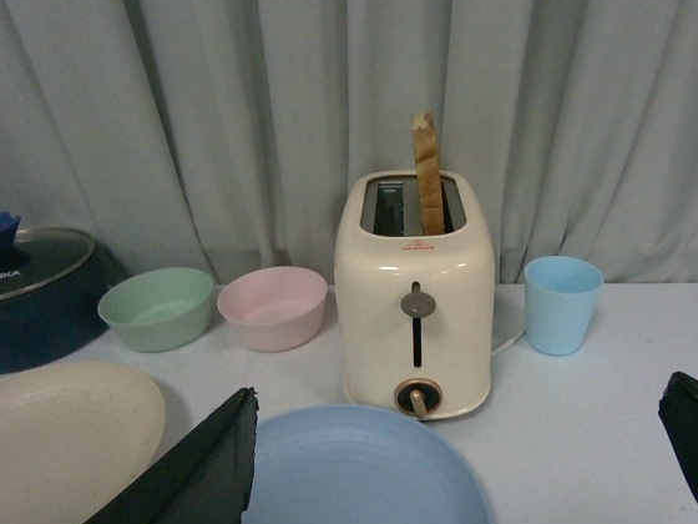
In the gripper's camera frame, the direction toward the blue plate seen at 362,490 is down.
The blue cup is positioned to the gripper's right.
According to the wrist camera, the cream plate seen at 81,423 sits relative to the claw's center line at 10.0 inches down.
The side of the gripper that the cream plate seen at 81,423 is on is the left.
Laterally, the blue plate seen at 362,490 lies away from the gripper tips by 1.4 inches left.
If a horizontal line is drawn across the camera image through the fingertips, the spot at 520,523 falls below it.
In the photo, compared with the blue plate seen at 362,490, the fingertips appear higher.
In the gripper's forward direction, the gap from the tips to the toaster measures 8.7 inches.
